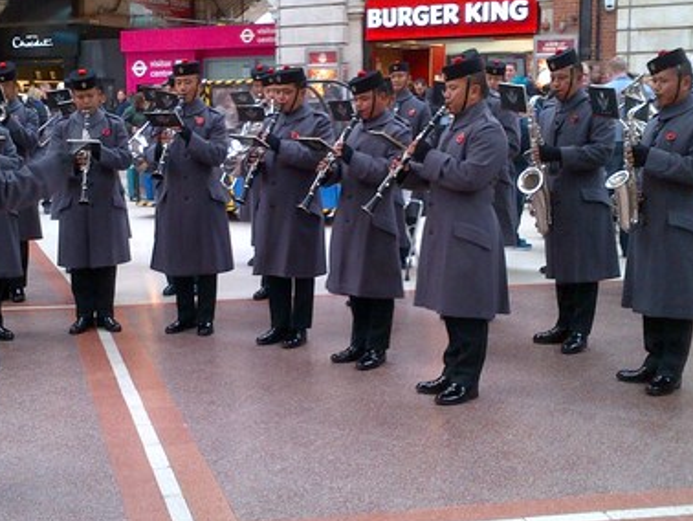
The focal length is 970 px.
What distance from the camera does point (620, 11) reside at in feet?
49.8

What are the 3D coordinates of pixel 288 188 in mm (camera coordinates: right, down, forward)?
(-415, -519, 6962)

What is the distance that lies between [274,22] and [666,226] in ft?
40.2

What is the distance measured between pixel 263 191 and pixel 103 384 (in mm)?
1885

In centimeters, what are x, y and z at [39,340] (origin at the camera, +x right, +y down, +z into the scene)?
(-230, 60, 718)

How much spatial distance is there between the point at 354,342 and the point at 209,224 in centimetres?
149

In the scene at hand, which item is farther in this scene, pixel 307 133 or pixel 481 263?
pixel 307 133

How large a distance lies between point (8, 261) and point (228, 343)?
189 centimetres

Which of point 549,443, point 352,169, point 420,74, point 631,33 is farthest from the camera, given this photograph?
point 420,74

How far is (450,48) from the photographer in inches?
701

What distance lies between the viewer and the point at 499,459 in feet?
15.9

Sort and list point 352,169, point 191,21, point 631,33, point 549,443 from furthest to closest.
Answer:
point 191,21
point 631,33
point 352,169
point 549,443

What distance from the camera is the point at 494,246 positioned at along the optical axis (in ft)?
18.5

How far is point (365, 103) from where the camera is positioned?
6310 millimetres

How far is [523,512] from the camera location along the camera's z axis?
166 inches

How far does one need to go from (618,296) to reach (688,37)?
764 centimetres

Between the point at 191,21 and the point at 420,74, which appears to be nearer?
the point at 420,74

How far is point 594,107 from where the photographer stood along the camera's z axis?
6272 millimetres

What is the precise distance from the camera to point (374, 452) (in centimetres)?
488

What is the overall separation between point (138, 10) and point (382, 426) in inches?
896

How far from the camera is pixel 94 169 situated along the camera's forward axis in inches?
282

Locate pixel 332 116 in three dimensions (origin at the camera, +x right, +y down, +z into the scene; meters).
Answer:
(-0.10, -1.05, 7.07)
